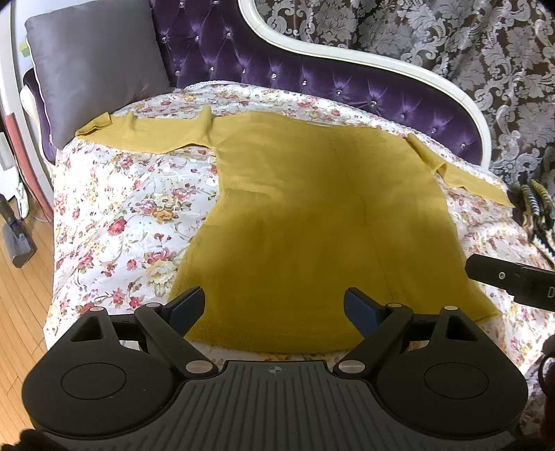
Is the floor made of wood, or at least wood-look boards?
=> Yes, it looks like wood.
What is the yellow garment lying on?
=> A flowery bedspread on a bed.
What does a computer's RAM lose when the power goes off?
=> The data it was holding.
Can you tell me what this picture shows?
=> A mustard-yellow long-sleeved top is spread out on a flower-patterned bed with a purple tufted headboard, with a black gripper in the foreground.
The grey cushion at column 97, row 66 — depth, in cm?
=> 36.9 centimetres, roughly.
